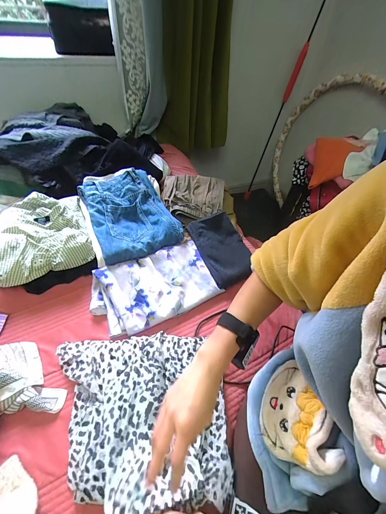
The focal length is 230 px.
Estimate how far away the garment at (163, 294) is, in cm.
64.4
